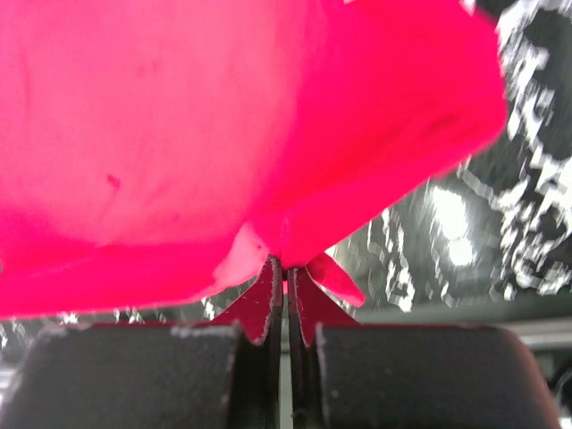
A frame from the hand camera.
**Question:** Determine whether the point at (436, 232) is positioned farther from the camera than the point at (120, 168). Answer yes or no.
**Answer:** No.

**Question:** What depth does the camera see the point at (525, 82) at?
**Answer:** ~23.6 centimeters.

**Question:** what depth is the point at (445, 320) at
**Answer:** ~31.7 centimeters.

